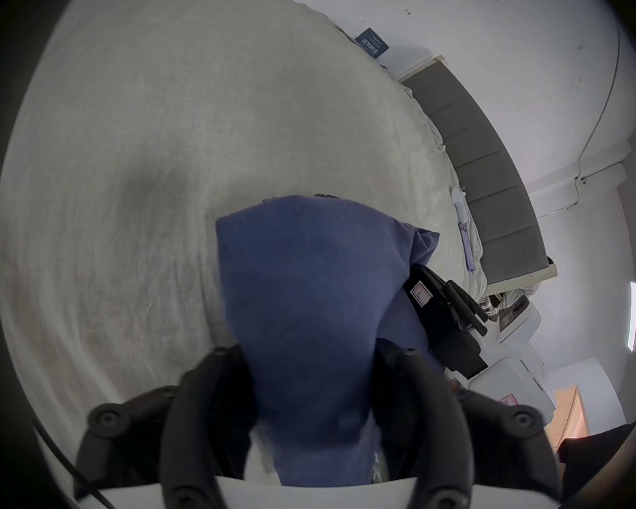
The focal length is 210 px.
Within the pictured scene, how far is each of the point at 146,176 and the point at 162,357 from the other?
89mm

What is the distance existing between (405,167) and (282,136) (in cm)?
27.8

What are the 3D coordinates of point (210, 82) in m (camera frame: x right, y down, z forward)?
(-0.082, -0.130, 0.113)

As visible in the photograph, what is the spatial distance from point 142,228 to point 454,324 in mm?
250

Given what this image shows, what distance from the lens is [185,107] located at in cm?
9.9

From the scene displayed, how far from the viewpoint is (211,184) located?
10.7 centimetres

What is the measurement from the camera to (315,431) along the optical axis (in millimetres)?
76

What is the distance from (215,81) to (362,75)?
0.42m

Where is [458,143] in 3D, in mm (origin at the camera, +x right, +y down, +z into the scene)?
(601, -468, 699)

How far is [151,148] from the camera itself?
0.08 metres

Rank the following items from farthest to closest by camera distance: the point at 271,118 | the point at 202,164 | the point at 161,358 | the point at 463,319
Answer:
1. the point at 463,319
2. the point at 271,118
3. the point at 202,164
4. the point at 161,358

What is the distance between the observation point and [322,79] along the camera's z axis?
229 mm

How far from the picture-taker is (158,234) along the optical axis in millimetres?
82

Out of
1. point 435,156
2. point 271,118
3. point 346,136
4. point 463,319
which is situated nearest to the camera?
point 271,118

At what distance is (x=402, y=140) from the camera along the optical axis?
386mm

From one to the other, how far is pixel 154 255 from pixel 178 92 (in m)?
0.11

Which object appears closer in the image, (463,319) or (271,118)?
(271,118)

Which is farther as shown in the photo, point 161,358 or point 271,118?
point 271,118

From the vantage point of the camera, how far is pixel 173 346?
77 millimetres

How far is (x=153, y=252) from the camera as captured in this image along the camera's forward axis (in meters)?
0.08

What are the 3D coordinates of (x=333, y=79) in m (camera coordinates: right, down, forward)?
(0.024, -0.267, 0.253)

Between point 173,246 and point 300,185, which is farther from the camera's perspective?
point 300,185

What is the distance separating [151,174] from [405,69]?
4.620 feet
